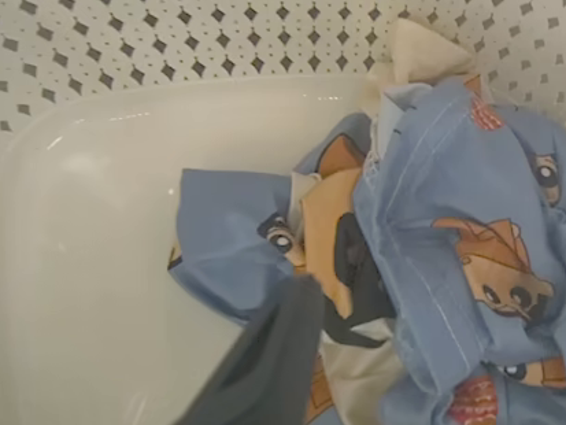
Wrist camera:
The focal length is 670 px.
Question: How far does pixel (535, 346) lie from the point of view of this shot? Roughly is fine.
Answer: around 19 cm

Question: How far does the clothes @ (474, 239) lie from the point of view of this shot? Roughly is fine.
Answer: around 20 cm

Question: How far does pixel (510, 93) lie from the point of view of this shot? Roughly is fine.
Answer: around 27 cm

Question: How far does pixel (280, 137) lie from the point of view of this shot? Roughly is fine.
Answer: around 30 cm

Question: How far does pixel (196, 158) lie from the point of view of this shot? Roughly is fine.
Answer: around 30 cm

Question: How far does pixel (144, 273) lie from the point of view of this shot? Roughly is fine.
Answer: around 30 cm

